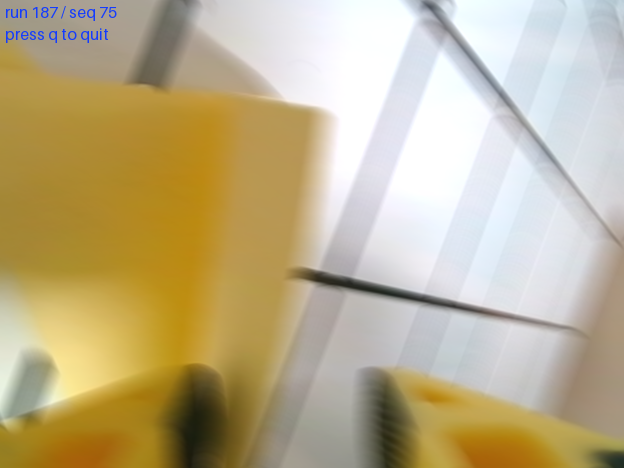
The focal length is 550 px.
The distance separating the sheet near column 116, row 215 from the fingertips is 5.0 cm.
